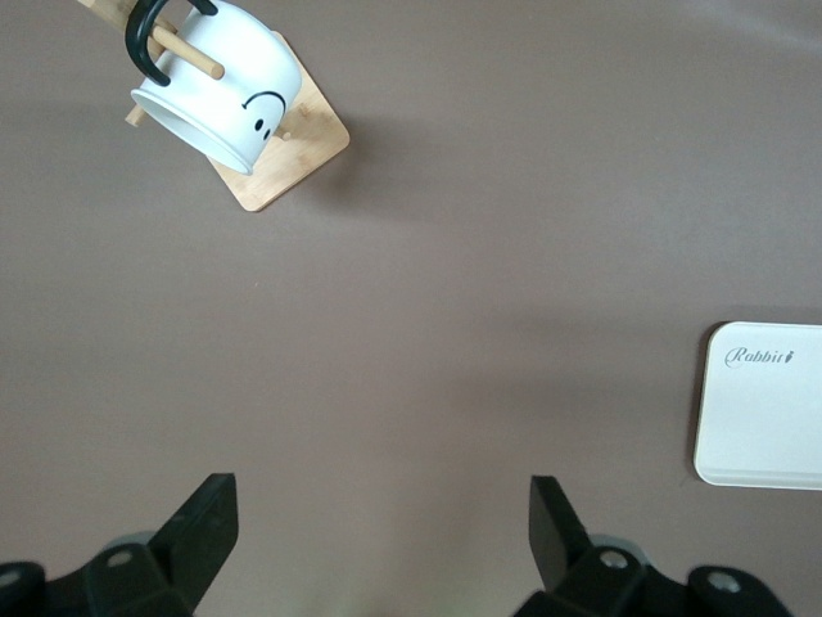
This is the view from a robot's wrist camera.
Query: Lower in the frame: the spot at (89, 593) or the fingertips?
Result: The spot at (89, 593).
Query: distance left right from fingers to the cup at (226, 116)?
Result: 119 millimeters to the left.
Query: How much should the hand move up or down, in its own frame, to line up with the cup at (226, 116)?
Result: 181 millimeters up.
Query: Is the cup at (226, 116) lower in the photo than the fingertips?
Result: No.
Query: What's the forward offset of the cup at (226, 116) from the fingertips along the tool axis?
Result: 190 millimeters.
